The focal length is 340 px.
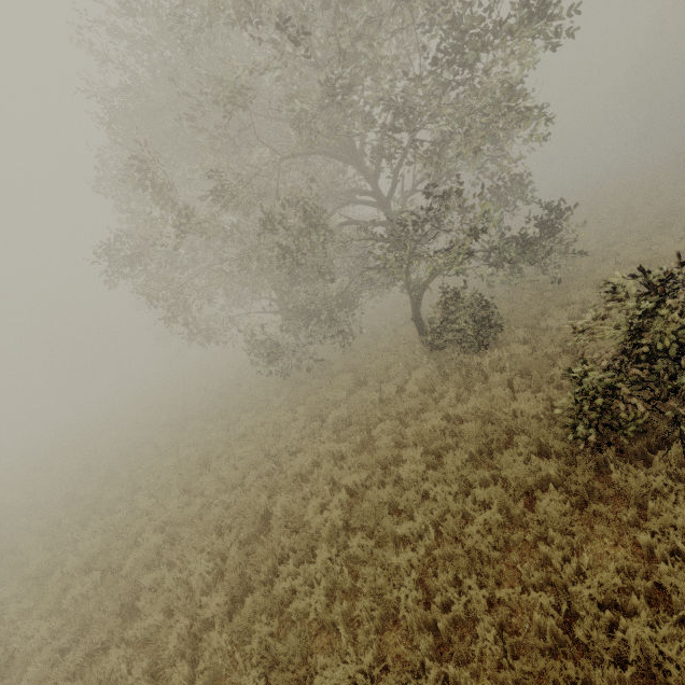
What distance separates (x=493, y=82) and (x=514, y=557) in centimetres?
952

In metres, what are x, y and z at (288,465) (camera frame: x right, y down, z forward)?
(-1.57, 3.57, 9.95)

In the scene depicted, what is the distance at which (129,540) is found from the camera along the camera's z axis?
9.88 meters

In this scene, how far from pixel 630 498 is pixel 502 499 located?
5.86 feet

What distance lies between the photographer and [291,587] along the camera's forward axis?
20.7ft

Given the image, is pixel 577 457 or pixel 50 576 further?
pixel 50 576

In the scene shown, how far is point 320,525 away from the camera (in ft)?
22.5

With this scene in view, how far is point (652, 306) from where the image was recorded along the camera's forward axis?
15.1 ft

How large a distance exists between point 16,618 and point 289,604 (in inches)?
291

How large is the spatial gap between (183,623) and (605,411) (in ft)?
26.9

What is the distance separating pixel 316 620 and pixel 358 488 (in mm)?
2941

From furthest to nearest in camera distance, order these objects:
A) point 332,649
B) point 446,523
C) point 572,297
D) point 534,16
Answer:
1. point 572,297
2. point 534,16
3. point 446,523
4. point 332,649

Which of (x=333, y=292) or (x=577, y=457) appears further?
(x=333, y=292)

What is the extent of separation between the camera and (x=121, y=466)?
15764 millimetres

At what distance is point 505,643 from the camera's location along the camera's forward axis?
424 centimetres

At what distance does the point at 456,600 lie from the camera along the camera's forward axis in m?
4.45

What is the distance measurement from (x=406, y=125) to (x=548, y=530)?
31.5ft

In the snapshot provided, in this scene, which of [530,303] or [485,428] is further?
[530,303]

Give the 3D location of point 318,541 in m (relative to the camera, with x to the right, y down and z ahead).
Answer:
(-0.49, 4.01, 6.94)

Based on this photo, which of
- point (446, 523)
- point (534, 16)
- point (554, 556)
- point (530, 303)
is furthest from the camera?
point (530, 303)

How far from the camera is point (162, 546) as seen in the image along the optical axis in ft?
29.1
